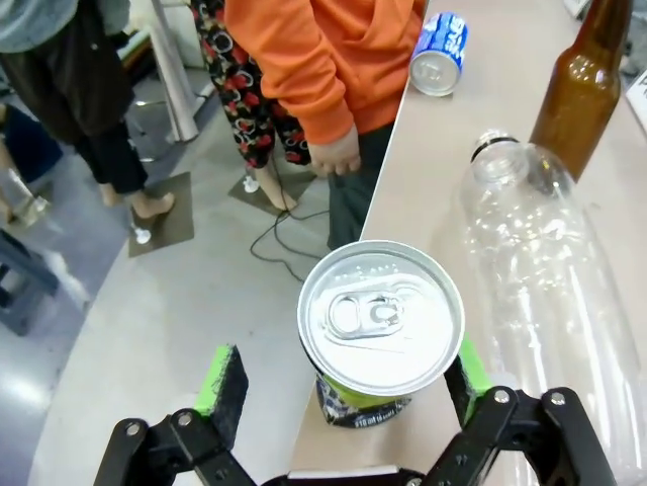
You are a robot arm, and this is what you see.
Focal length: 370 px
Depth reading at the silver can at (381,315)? 109 mm
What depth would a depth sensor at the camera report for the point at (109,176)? 1085 mm
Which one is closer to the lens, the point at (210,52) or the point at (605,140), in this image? the point at (605,140)
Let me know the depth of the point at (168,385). 1036 mm
